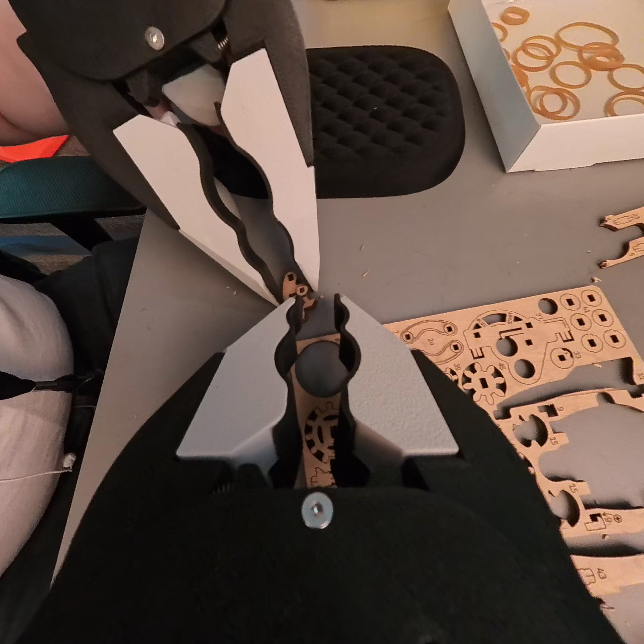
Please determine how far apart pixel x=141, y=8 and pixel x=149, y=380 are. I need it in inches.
6.1 inches

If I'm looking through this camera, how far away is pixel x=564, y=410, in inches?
5.3 inches

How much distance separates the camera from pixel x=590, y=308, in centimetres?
15.0 centimetres

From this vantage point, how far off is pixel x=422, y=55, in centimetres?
19.6 centimetres

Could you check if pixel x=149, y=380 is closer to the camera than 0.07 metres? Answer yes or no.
no

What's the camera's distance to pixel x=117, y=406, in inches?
5.9 inches

